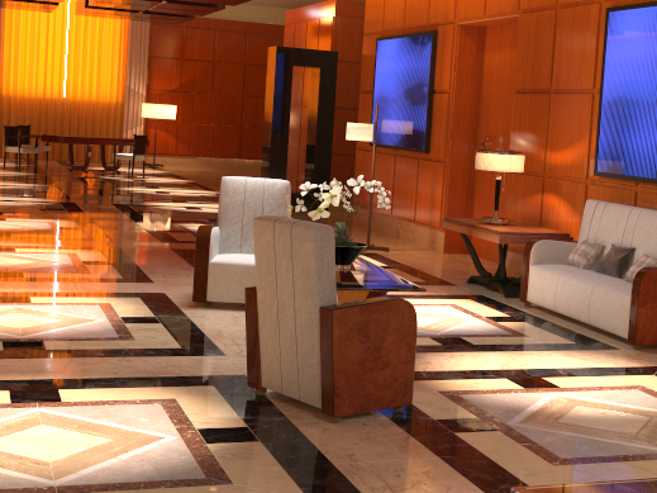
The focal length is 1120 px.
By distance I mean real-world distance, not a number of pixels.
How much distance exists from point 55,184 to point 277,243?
14.9m

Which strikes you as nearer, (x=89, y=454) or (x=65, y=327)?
(x=89, y=454)

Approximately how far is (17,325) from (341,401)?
2913 millimetres

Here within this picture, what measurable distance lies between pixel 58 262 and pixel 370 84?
20.5ft

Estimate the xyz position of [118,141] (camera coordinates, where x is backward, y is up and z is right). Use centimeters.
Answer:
(-2314, 215, -426)

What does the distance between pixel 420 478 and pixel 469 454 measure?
452 millimetres

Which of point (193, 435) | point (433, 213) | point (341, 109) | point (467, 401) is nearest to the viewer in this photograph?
point (193, 435)

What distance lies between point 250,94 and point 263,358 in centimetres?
2328

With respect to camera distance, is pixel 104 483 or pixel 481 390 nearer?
pixel 104 483

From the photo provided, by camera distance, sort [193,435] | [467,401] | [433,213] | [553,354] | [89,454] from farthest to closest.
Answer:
[433,213]
[553,354]
[467,401]
[193,435]
[89,454]

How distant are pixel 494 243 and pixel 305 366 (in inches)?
279

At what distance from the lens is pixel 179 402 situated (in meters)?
5.78

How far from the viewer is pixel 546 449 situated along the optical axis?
17.3 feet

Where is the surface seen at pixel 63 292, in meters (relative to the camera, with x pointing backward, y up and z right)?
(-8.87, -0.35, -2.03)

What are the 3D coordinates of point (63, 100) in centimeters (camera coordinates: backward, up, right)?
(-2743, 352, -635)

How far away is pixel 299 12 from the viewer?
69.9 feet

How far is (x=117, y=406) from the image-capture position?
565 cm

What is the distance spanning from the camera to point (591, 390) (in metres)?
6.48

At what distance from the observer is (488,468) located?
194 inches

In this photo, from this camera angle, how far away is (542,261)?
9312 mm

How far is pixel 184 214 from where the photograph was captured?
1570 cm

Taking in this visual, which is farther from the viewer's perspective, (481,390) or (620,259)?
(620,259)

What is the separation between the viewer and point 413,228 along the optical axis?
45.4ft
